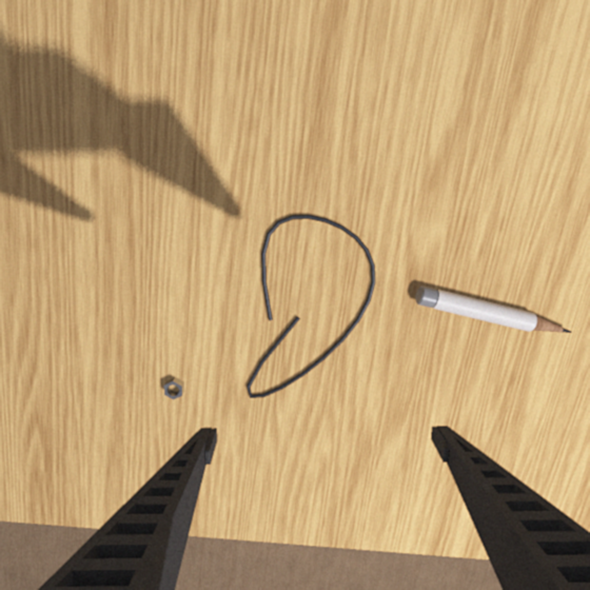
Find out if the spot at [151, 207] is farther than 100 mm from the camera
Yes

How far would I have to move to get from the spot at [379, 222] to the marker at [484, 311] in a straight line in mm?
About 92 mm

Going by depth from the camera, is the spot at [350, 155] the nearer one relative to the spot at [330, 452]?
Yes

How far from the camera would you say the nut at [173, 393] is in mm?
About 312 mm

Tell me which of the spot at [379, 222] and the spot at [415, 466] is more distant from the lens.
The spot at [415, 466]

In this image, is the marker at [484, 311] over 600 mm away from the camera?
No

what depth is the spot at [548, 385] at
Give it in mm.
About 322 mm

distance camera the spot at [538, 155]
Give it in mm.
About 276 mm

